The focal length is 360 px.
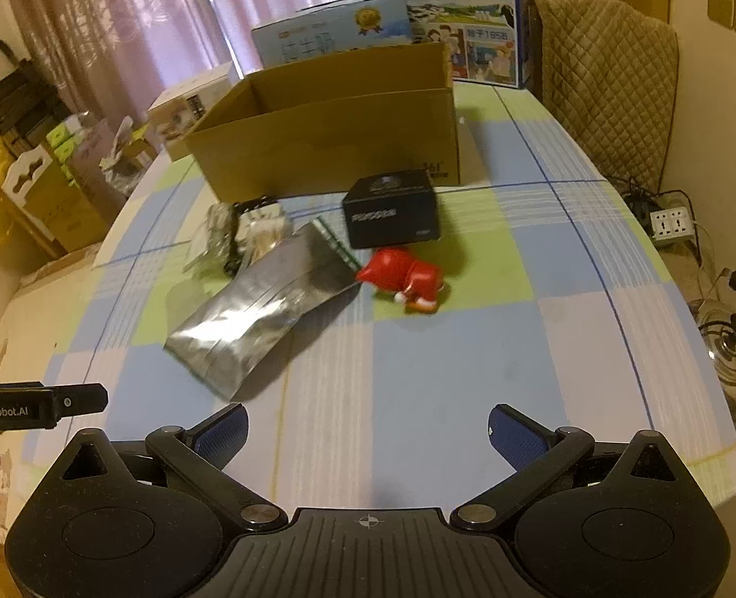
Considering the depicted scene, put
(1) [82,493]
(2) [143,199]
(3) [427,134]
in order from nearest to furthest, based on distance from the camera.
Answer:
(1) [82,493], (3) [427,134], (2) [143,199]

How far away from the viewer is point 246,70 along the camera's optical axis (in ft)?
4.290

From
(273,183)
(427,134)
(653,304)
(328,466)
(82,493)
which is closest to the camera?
(82,493)

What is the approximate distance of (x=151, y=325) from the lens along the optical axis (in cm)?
37.8

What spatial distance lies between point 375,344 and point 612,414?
0.200 metres

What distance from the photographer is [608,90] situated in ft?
1.969

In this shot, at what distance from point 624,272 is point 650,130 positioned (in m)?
0.699

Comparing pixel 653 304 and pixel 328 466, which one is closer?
pixel 328 466

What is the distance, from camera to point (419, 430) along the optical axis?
0.822 feet

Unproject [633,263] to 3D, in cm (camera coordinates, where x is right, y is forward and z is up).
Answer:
(26.5, 29.9, 3.9)

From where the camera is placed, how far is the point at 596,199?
0.363m

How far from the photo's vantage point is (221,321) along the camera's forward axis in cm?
29.1

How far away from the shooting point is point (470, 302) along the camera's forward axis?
1.025ft

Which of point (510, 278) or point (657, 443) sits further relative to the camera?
point (510, 278)

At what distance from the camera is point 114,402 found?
0.317m

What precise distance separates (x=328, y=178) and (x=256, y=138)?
0.327 ft

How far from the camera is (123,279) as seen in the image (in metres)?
0.449

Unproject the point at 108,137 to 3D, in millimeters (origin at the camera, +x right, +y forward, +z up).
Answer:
(-1016, 1086, 651)

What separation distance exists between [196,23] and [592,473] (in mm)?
1741

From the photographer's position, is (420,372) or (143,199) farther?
(143,199)

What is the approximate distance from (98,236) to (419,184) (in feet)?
4.187

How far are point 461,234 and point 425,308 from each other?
106mm

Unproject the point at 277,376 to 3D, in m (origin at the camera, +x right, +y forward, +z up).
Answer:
(-0.076, 0.302, -0.065)
